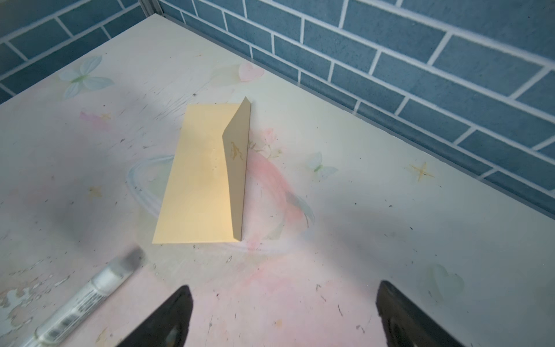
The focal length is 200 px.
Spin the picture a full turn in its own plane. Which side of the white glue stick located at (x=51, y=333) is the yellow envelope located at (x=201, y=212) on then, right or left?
Right
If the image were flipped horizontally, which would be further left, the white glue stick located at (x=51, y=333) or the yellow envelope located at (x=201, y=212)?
The yellow envelope
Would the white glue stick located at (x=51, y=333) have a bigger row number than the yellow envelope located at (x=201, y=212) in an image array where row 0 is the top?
Yes
